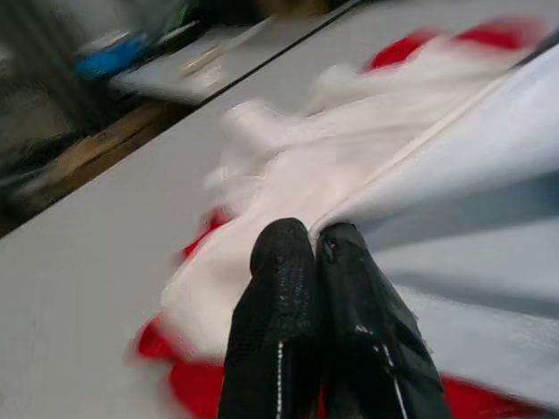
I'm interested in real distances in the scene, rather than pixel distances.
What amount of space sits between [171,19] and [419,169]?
1240 mm

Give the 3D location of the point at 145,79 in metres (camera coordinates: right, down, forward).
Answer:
(-0.332, -0.323, 0.900)

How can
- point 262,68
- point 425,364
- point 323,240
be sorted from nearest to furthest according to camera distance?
point 425,364 < point 323,240 < point 262,68

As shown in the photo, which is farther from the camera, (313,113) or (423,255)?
(313,113)

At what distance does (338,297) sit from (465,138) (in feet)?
0.171

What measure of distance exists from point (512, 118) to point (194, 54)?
3.074 feet

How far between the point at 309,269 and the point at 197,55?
0.940m

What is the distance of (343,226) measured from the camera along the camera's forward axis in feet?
0.276

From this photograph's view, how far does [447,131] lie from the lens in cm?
8.8

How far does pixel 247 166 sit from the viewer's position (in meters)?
0.290

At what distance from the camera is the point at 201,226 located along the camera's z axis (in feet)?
1.137

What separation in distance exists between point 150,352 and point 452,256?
0.204 meters

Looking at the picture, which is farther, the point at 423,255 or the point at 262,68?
the point at 262,68

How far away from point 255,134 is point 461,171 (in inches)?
8.20

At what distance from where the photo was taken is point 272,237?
0.261ft

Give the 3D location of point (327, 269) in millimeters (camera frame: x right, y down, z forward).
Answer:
(10, 12, 73)

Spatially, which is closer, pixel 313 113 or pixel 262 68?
pixel 313 113

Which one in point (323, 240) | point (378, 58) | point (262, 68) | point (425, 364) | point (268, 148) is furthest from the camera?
point (262, 68)

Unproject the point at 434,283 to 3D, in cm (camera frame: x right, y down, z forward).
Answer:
(4.0, 1.9, 9.5)

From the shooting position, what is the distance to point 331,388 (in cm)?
6.4

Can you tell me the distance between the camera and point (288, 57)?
2.153 ft

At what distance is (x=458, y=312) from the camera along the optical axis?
0.094m

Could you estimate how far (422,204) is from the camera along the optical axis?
3.42 inches
